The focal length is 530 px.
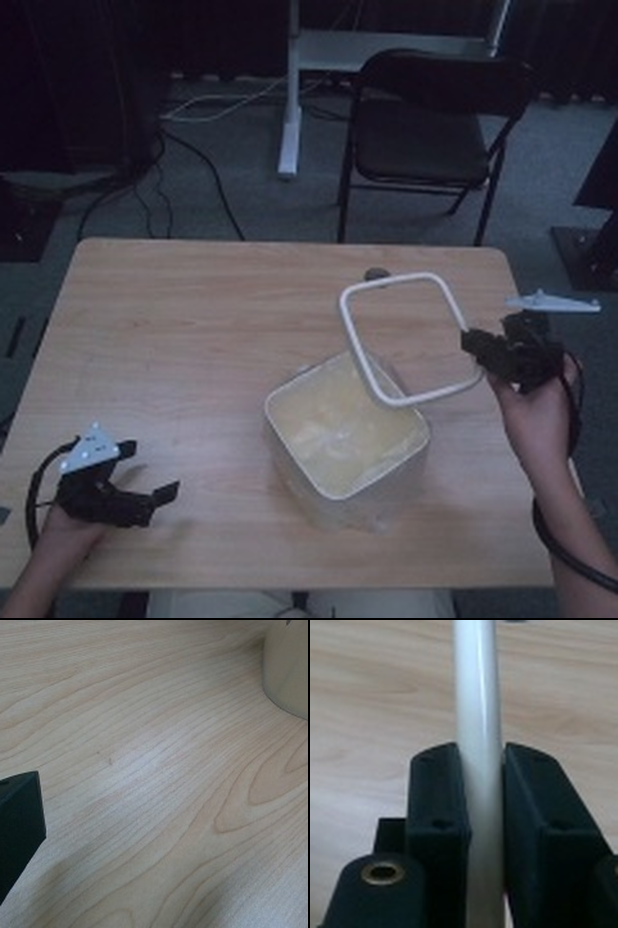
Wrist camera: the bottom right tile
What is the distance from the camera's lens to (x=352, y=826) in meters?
0.305

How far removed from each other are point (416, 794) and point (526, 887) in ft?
0.074

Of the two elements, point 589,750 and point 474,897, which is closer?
point 474,897

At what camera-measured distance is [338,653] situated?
383 millimetres

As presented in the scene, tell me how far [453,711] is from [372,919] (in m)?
0.289

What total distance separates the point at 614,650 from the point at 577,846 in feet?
1.028

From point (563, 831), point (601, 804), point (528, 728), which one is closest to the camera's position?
point (563, 831)

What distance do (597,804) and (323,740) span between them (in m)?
0.174

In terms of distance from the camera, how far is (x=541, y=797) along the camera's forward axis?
8.5cm

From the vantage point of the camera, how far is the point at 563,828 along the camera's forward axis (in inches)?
3.07

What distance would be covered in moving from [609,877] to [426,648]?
0.328 m

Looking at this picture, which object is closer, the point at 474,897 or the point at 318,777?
the point at 474,897

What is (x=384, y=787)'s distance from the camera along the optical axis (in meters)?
0.318

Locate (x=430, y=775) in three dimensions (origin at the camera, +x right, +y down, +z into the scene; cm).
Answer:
(-0.6, 0.0, 9.3)

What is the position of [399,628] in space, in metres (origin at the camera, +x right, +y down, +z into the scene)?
(-0.049, -0.108, 0.392)

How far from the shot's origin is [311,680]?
1.217 feet

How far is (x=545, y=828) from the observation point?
0.076 meters

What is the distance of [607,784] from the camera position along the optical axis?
0.308 m

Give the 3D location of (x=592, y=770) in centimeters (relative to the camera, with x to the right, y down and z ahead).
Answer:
(7.4, -0.2, 31.4)

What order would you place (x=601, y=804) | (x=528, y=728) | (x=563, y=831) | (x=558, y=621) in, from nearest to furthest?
(x=563, y=831)
(x=601, y=804)
(x=528, y=728)
(x=558, y=621)

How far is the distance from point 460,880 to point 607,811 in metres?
0.234

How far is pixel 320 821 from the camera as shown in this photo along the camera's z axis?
0.309 m

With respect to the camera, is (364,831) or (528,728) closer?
(364,831)
